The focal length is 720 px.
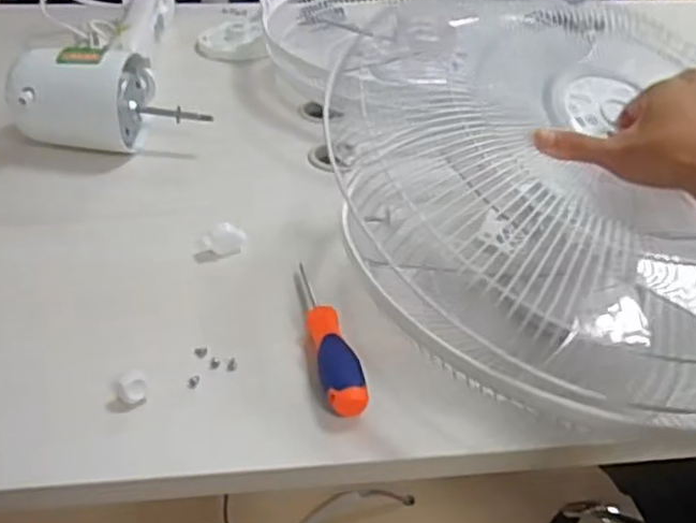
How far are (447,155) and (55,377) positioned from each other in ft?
1.388

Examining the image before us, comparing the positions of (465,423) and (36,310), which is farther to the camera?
(36,310)

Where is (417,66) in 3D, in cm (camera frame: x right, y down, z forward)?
(10.1, -28.6, 106.7)

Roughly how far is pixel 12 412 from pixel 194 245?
0.242 meters

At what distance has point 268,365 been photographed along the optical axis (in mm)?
576

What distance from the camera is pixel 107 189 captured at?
2.527ft

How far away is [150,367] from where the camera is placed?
56.2 centimetres

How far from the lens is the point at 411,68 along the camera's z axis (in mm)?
1065

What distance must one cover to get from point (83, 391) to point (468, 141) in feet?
1.443

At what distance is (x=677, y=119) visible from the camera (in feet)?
1.615

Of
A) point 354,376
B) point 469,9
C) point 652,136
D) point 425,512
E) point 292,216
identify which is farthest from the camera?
point 425,512

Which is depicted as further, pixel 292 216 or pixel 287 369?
pixel 292 216

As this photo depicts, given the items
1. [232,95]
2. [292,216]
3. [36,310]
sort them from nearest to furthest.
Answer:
[36,310] → [292,216] → [232,95]

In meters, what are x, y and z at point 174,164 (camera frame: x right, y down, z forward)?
(-0.202, -0.112, 0.823)

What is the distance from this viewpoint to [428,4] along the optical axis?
3.782 feet

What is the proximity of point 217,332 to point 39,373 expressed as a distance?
14.5 cm

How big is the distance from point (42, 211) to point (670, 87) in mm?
587

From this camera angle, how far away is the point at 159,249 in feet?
2.260

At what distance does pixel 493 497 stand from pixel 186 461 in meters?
1.032

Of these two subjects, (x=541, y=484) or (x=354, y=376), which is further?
(x=541, y=484)

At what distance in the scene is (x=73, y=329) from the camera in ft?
1.912

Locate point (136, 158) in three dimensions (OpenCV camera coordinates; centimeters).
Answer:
(-25.0, -12.2, 83.8)

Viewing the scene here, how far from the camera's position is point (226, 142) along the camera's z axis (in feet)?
2.864
